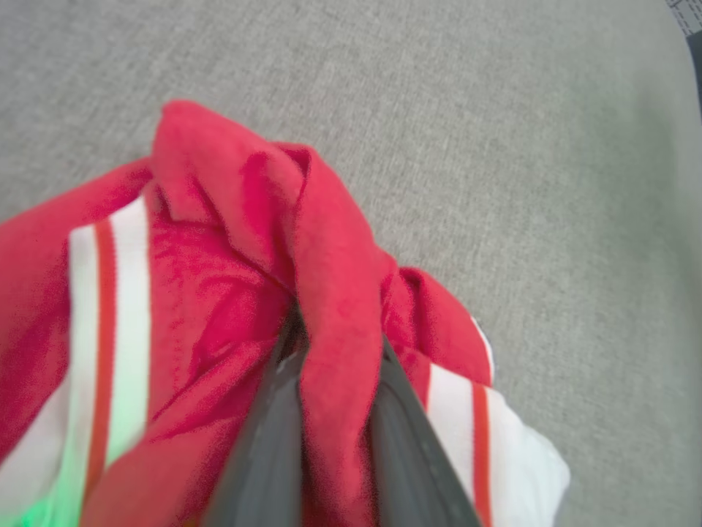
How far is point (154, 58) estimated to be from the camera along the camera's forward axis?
111mm

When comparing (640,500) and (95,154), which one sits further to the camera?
(640,500)

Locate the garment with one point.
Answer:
(210,292)

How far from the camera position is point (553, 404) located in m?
0.141

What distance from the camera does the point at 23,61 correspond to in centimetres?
9.6

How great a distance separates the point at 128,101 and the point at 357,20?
0.308ft

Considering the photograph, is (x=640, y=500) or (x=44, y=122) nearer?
(x=44, y=122)

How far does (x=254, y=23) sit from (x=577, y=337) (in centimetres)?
17.8

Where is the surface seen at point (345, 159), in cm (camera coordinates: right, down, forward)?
(-0.2, -3.7, 12.5)

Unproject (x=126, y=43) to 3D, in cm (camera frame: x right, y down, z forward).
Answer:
(-7.3, -7.1, 10.9)

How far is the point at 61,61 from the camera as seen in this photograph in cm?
10.0

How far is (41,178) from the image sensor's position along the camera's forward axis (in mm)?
92

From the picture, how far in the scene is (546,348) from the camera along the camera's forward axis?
145 millimetres

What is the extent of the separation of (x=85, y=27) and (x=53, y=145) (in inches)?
1.71

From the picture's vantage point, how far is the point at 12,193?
8.8 centimetres

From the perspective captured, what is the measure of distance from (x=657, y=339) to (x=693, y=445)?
51mm

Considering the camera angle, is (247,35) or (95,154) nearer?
(95,154)

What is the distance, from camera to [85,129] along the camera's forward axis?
9.8 cm
